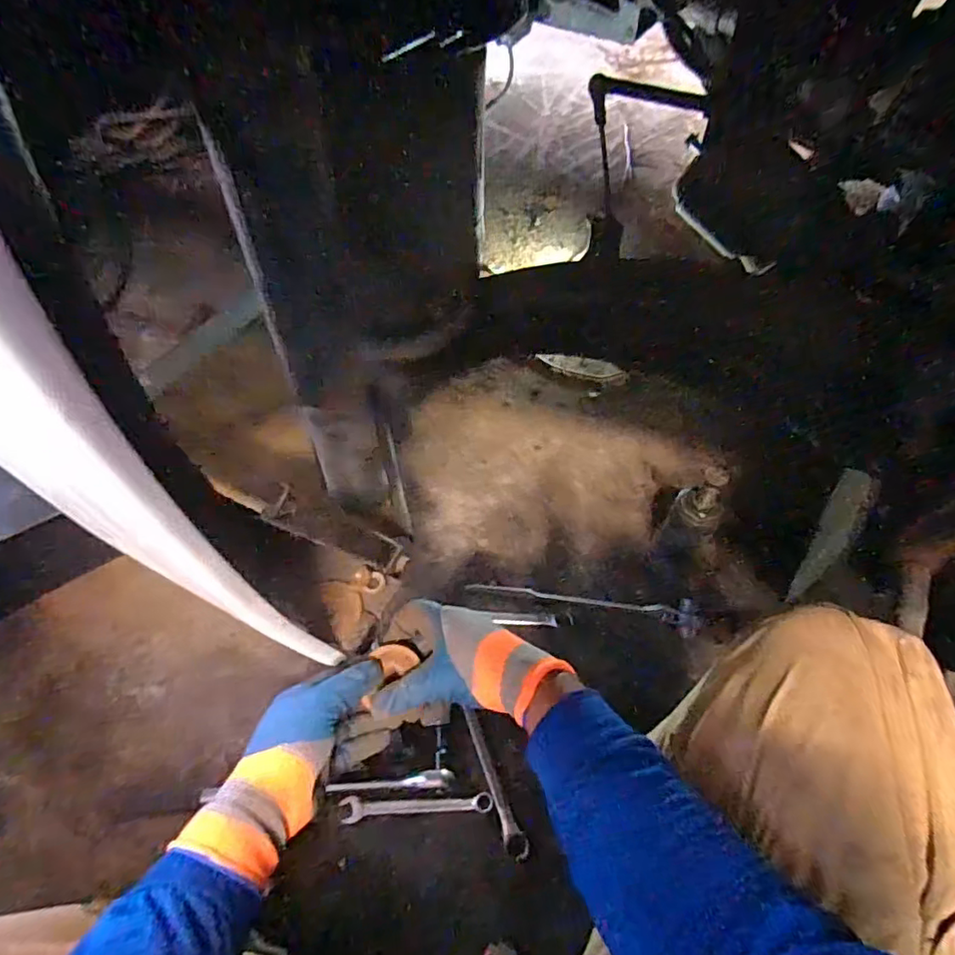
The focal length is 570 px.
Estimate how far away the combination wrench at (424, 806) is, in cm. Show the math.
Edge pixels: (338, 810), (492, 807)
Actual size across the view ≈ 19.9 cm
Size in the image = √((492 − 338)² + (810 − 807)²) = 154 px
Depth = focal length × actual size / size in the image = 570 × 19.9 / 154 = 73.7 cm
